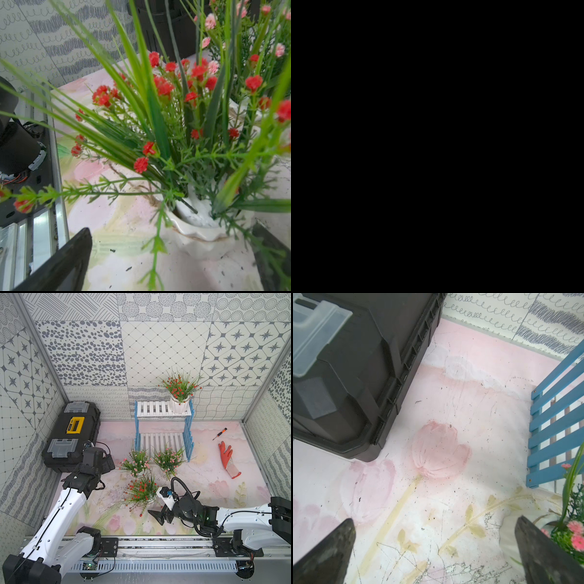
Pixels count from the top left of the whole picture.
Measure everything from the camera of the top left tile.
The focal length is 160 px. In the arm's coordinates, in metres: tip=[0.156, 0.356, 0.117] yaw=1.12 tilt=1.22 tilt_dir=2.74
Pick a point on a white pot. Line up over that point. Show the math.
White pot: pixel (200, 226)
Spot straight below the gripper: (181, 266)
Error right in the picture ≈ 0.020 m
Error up in the picture ≈ 0.013 m
Picture right, in the arm's axes = (cos(yaw), sin(yaw)) = (cos(1.12), sin(1.12)) = (0.436, 0.900)
Picture up, in the arm's axes = (-sin(yaw), cos(yaw)) = (-0.900, 0.436)
Move = error right × picture right + error up × picture up = 0.020 × (0.436, 0.900) + 0.013 × (-0.900, 0.436) = (-0.003, 0.024) m
New position = tip + move = (0.156, 0.356) + (-0.003, 0.024) = (0.153, 0.380) m
Length of the move = √((-0.003)² + 0.024²) = 0.024 m
Lined up before moving (within 0.02 m)? 0.024 ≥ 0.02, so no
